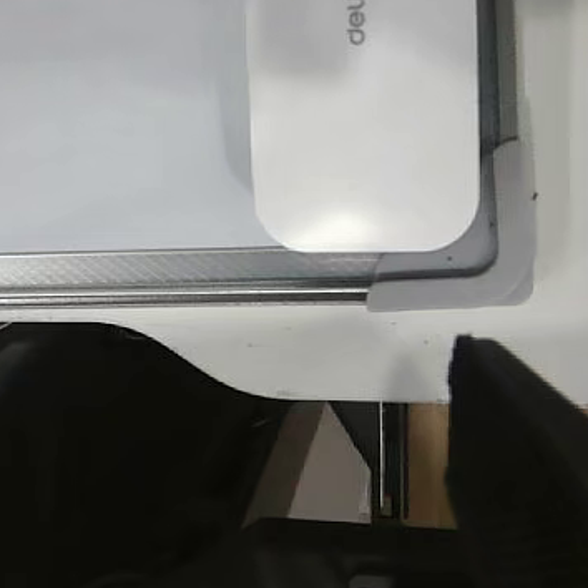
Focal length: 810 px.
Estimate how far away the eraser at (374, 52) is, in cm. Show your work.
Actual span: about 6.1 cm
Opposite edges: (246, 54), (477, 52)
Apparent span = sqrt((477 - 246)^2 + (54 - 52)^2) = 231 px
Distance = focal length * actual span / apparent span = 810 * 6.1 / 231 = 21.4 cm
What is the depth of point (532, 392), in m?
0.098
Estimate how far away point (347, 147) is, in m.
0.220
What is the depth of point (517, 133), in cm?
23.5
